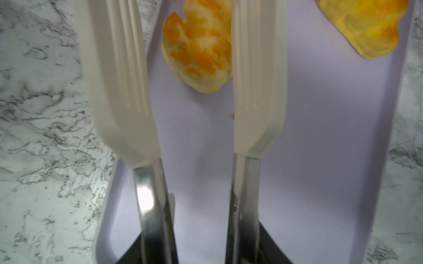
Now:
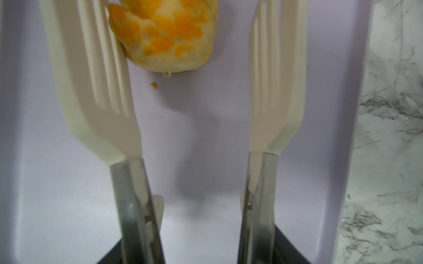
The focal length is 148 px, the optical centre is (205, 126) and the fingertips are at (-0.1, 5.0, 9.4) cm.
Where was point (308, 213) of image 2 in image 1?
[335, 240]
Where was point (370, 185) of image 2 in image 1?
[389, 222]
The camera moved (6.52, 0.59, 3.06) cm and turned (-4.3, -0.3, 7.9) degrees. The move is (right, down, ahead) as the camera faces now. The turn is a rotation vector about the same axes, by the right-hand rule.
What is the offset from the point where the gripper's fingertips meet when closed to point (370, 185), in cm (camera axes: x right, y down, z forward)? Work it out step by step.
Same point in image 1: (389, 222)
Lens distortion: small
With the camera's turn undone = (389, 222) rotated by (4.3, 0.3, -7.9) degrees = (394, 183)
Shift in x = 394 - 370 = 24 px
Pixels from centre = 394 - 205 = 189 px
Depth = (focal length * move right - pixels from centre * move ahead) / shift = (148 * 6.52 - 189 * 3.06) / 24 = (964.96 - 578.34) / 24 = 386.62 / 24 = 16.1 cm
Right of the camera: about 18.0 cm
Down from the camera: about 6.0 cm
From the fingertips = (right, down, depth) - fingertips = (18.0, 6.0, 16.1) - (-0.1, 5.0, 9.4) = (18.1, 1.0, 6.7) cm
Between the fingers? no
